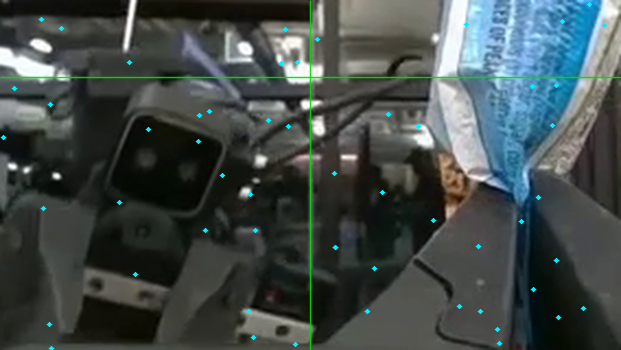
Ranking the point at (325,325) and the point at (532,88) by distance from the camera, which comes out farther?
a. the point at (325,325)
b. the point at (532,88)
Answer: a
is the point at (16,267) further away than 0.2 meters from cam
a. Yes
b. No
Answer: a
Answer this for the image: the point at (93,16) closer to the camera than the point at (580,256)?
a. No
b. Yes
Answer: a
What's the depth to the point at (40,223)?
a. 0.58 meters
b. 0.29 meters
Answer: b
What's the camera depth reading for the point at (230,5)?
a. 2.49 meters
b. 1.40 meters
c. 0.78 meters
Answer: a
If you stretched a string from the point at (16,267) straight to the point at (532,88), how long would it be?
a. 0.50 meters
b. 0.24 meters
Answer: b
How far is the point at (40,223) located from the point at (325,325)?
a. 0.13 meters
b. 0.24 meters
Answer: a
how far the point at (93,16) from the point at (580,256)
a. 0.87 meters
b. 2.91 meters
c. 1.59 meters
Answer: b
